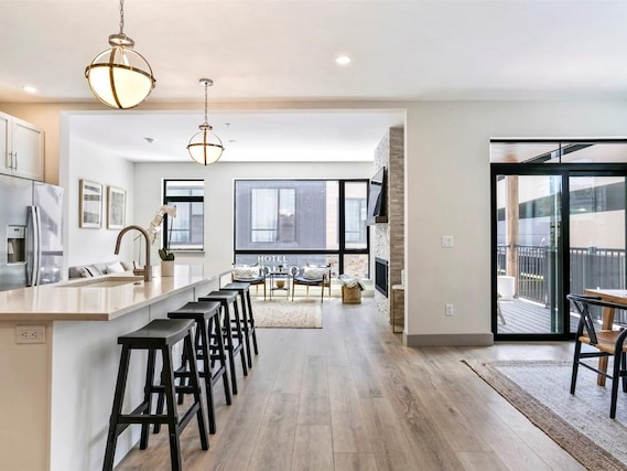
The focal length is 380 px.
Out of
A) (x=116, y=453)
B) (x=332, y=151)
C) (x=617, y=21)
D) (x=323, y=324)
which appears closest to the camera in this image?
(x=116, y=453)

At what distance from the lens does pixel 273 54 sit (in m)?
3.25

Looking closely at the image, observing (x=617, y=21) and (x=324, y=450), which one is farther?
(x=617, y=21)

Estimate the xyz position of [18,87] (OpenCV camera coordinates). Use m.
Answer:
(-3.06, -1.53, 3.95)

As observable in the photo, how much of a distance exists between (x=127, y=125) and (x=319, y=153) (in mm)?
3305

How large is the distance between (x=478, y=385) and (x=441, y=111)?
2883 mm

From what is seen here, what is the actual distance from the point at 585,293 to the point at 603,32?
210 centimetres

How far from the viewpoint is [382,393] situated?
3004 millimetres

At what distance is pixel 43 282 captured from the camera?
3826 mm

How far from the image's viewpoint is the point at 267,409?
2.71m

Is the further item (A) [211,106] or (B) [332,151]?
(B) [332,151]

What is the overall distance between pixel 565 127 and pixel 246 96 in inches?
142

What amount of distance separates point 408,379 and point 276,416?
4.14 feet

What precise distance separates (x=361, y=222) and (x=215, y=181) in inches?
126

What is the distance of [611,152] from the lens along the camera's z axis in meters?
4.46

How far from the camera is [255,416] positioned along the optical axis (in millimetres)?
2606

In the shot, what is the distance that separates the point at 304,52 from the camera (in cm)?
321

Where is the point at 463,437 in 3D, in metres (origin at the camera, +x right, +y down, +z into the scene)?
(0.91, 1.23, 2.35)

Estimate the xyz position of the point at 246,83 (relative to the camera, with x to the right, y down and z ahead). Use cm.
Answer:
(-68, -153, 386)

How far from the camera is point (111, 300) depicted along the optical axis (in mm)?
1876

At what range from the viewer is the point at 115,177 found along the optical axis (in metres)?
7.29

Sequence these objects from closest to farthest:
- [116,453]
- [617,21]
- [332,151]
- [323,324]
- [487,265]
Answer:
[116,453] < [617,21] < [487,265] < [323,324] < [332,151]
